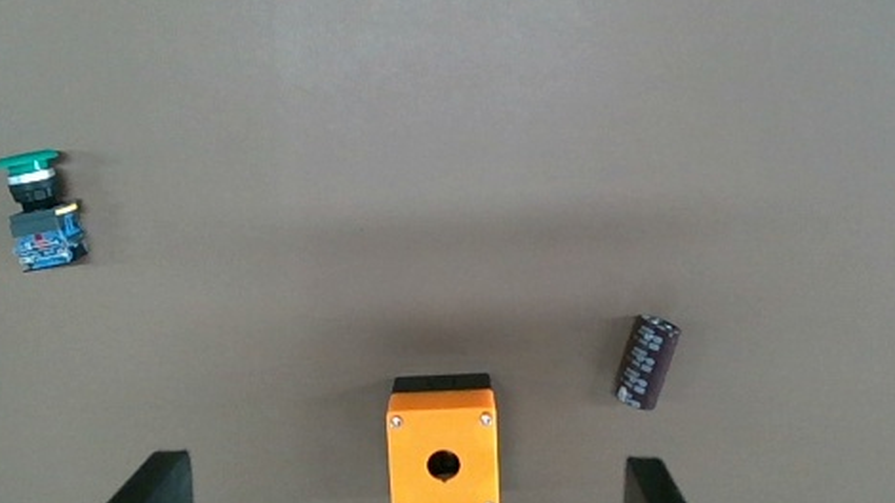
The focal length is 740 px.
camera depth of the small black cylinder at 652,345: 521 millimetres.
L/R of the small black cylinder at 652,345 w.r.t. gripper: Right.
